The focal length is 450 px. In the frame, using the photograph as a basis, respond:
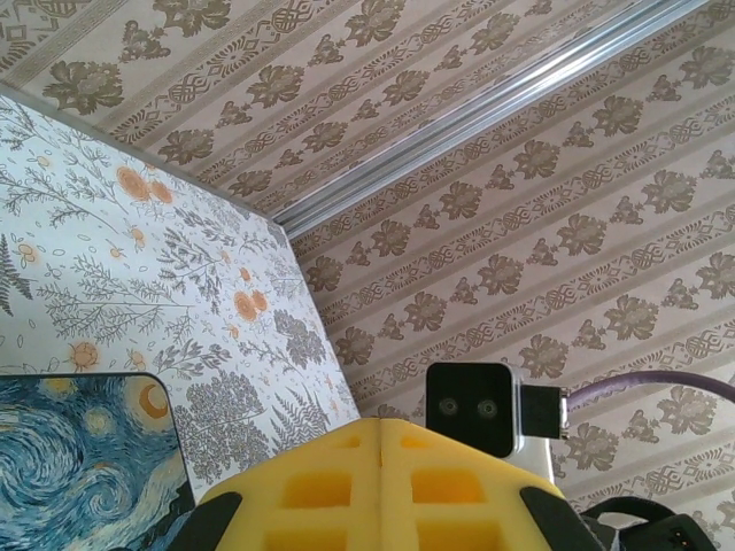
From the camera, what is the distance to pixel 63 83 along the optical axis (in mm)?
410

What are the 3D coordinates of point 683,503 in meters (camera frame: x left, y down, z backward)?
(-0.418, 0.304, -0.593)

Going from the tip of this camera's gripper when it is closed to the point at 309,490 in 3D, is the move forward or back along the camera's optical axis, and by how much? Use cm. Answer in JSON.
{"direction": "back", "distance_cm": 2.1}

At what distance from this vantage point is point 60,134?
1.287 ft

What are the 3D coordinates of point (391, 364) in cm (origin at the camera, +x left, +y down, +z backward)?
(-3.3, 14.7, -74.5)

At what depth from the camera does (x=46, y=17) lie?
355 millimetres

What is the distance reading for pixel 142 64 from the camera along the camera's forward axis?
428 mm

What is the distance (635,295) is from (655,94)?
310 mm

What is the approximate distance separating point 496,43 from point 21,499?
68.8 cm

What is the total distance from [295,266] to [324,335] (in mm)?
126

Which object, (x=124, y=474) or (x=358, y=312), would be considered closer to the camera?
(x=124, y=474)

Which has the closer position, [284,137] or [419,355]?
[284,137]

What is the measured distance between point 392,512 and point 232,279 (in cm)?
51.7

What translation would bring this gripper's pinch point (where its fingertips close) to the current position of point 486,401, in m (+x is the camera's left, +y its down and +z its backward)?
(-0.048, 0.020, -0.100)

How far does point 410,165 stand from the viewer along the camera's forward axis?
0.775m

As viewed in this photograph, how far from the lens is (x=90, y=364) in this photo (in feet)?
1.023

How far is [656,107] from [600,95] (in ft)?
0.269

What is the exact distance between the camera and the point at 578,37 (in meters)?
0.689

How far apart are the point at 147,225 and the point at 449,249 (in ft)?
1.513

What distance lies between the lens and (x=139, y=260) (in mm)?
410

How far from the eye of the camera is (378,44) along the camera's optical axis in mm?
535

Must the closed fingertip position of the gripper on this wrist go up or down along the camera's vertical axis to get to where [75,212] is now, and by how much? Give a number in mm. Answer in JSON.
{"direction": "up", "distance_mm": 87}

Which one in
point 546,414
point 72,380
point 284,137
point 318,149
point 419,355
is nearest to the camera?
point 546,414

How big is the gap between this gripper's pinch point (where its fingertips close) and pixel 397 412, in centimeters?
66.5

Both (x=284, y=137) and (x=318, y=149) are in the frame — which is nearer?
(x=284, y=137)

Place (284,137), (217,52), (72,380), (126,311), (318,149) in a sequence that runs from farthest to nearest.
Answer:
1. (318,149)
2. (284,137)
3. (217,52)
4. (126,311)
5. (72,380)

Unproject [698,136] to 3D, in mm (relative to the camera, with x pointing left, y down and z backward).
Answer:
(-480, -206, -648)
